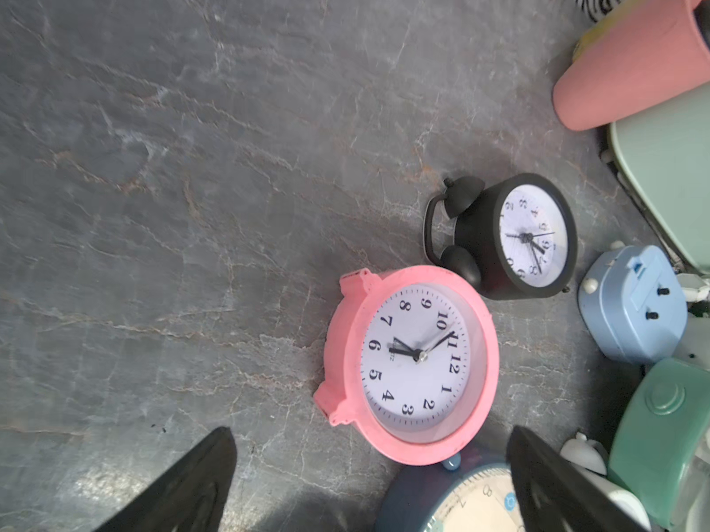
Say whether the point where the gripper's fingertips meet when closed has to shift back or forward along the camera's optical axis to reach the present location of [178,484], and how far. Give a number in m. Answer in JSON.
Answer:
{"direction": "back", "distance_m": 0.024}

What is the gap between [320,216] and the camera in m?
0.197

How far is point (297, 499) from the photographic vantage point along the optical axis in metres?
0.175

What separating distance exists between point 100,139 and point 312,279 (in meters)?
0.129

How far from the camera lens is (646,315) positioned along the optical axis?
0.243 metres

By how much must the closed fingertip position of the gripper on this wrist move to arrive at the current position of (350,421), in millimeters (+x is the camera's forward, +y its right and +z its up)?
(57, -8, -23)

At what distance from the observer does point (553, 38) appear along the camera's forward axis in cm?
29.7

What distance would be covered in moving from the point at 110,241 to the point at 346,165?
13.8 centimetres

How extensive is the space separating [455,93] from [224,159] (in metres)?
0.191

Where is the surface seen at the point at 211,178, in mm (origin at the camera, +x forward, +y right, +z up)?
(178, -83, 47)

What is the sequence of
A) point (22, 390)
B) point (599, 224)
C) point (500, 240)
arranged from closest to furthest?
point (22, 390)
point (500, 240)
point (599, 224)

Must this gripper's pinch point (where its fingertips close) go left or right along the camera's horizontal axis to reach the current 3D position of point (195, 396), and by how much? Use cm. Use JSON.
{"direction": "left", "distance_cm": 9.1}

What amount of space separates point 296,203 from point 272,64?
0.086 m

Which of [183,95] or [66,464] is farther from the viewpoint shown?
[183,95]

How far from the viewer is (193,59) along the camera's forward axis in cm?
18.2

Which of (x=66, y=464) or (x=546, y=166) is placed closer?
(x=66, y=464)

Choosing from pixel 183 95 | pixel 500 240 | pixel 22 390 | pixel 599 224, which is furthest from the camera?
pixel 599 224

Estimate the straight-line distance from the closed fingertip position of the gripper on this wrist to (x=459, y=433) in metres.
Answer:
0.108

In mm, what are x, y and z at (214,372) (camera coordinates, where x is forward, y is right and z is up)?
(168, -77, -55)

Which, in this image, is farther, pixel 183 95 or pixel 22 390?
pixel 183 95

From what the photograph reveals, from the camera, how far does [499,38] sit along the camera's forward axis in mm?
271

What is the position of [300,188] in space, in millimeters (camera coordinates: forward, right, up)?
(195, -35, 47)

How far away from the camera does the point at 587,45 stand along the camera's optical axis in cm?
28.9

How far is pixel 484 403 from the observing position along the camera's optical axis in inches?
7.24

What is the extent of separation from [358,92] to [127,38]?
0.135 metres

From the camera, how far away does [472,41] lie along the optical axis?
25.9cm

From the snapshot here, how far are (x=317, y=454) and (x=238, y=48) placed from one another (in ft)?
0.786
